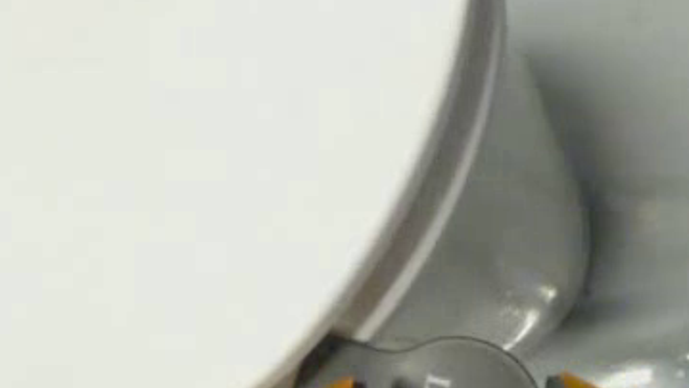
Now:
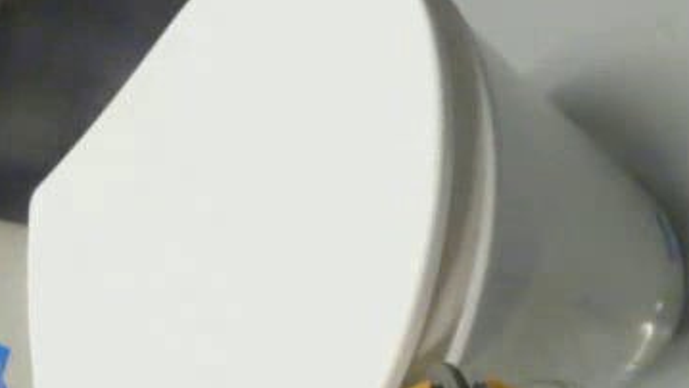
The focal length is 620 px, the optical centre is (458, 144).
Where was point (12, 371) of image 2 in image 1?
out of view
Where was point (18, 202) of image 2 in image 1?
out of view
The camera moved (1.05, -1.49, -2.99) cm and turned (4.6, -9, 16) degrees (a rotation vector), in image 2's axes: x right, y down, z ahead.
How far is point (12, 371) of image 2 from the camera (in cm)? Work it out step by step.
In image 1: out of view, so can't triangulate
Depth ≈ 39.6 cm
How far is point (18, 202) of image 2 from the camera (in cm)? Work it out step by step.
In image 1: out of view, so can't triangulate
Depth ≈ 111.2 cm
